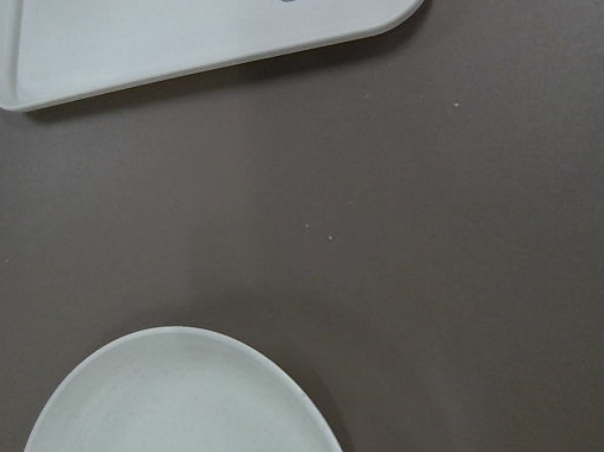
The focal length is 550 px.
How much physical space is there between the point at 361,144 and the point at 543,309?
117mm

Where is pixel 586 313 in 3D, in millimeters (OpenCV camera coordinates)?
(119, 37, 226)

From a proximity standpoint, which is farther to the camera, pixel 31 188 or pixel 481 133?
pixel 31 188

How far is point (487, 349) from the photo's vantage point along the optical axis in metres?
0.239

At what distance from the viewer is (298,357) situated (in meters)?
0.273

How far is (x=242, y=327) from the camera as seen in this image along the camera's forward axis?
0.944ft

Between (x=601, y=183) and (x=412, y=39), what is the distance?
0.114m

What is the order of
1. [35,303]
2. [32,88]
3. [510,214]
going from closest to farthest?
[510,214] → [35,303] → [32,88]

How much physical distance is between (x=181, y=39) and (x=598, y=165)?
0.240 m

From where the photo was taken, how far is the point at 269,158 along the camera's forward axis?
0.299 meters

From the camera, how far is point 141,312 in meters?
0.314

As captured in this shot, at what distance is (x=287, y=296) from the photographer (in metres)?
0.281

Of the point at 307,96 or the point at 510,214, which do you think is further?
the point at 307,96

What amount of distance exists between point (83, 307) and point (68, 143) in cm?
10.7

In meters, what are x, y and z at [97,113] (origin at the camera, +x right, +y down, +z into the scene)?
(-0.129, -0.071, 0.354)

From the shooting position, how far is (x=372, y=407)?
254mm

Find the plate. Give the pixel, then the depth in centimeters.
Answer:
(178, 437), 28.7 centimeters

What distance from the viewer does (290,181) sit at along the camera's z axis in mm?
292
